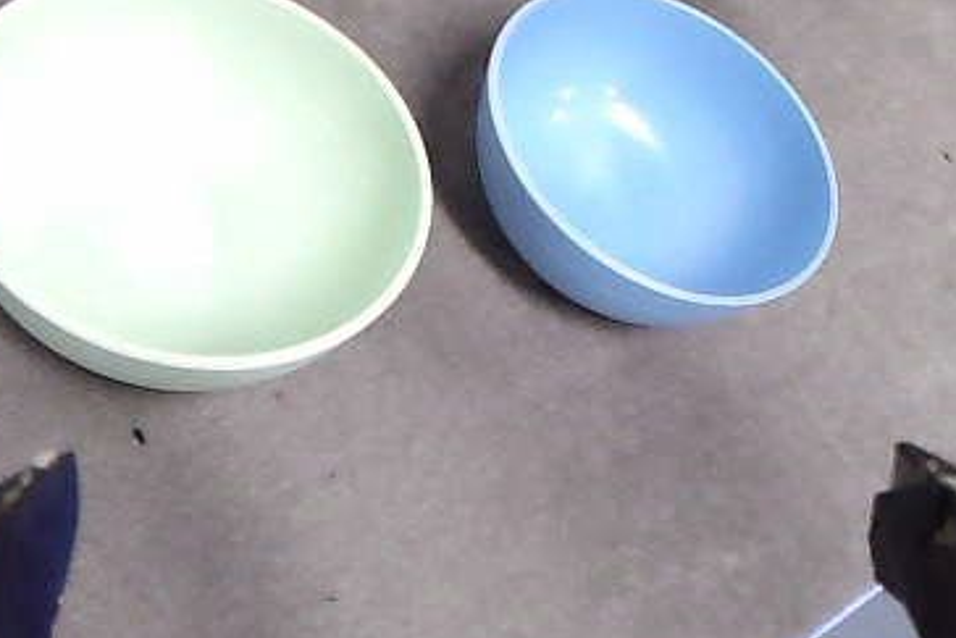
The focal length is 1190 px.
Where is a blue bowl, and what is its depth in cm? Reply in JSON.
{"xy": [655, 166], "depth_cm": 46.5}
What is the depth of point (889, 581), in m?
0.134
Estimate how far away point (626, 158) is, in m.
0.465
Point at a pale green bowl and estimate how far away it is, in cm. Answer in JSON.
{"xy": [182, 169], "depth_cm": 38.3}
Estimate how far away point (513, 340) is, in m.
0.412
